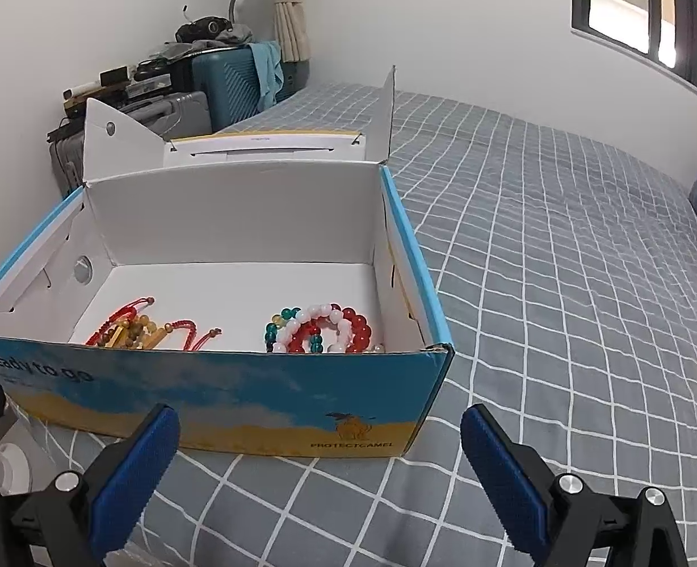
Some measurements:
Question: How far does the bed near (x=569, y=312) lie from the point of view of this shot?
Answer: 34.0 cm

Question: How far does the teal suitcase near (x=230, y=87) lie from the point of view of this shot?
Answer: 92.8 cm

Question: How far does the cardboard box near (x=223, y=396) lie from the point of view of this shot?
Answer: 16.3 cm

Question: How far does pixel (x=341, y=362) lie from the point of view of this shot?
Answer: 14.8 cm

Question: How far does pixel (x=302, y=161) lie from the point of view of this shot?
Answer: 31.8 cm

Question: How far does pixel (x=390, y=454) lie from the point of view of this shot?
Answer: 21.5 cm

